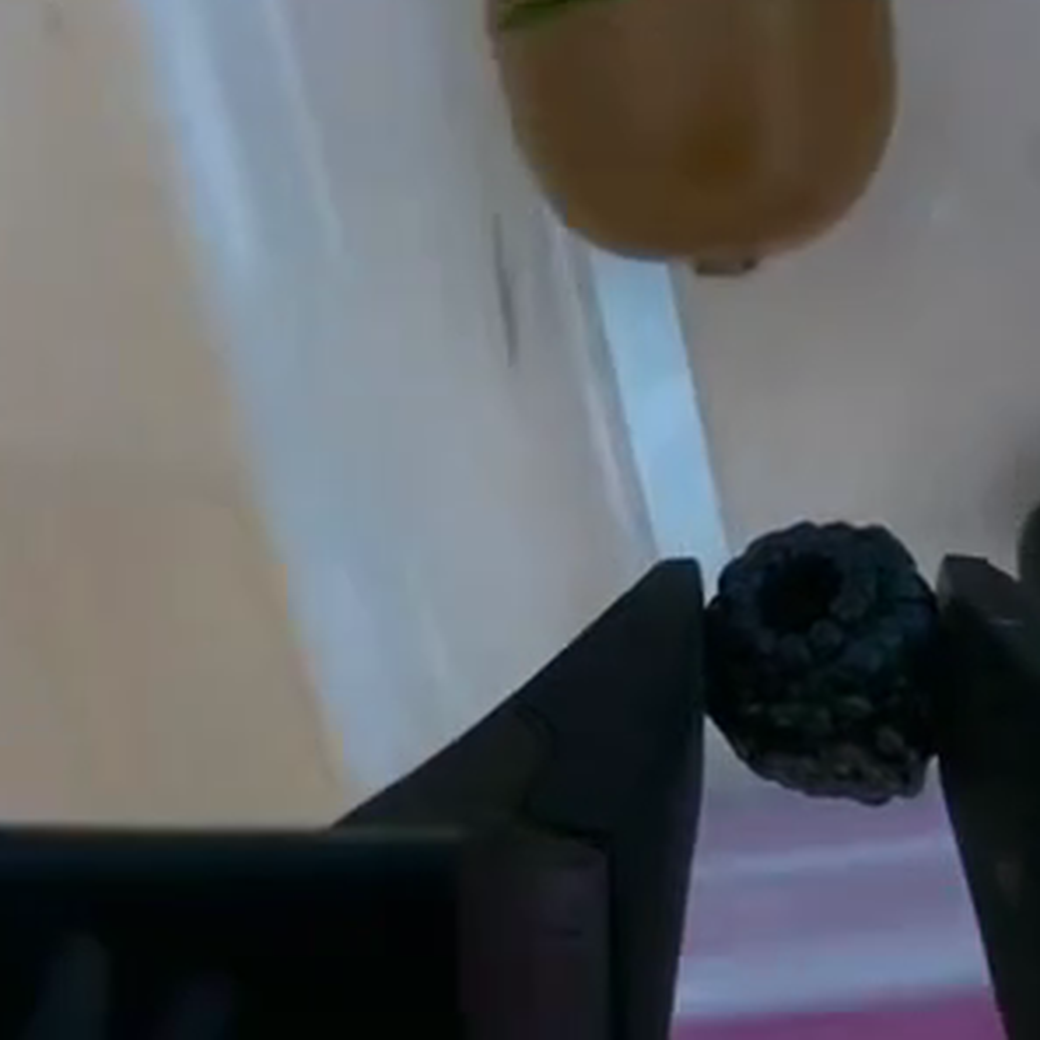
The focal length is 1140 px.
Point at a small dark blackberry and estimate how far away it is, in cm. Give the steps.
Position in the image: (824, 607)
Endpoints: (814, 791), (822, 525)
Size in the image = √((822 - 814)² + (791 - 525)²) = 266 px
Physical size ≈ 2.3 cm
Depth = focal length × physical size / size in the image = 1140 × 2.3 / 266 = 9.9 cm
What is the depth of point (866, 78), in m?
0.14
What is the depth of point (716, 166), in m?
0.14
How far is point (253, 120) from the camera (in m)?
0.18
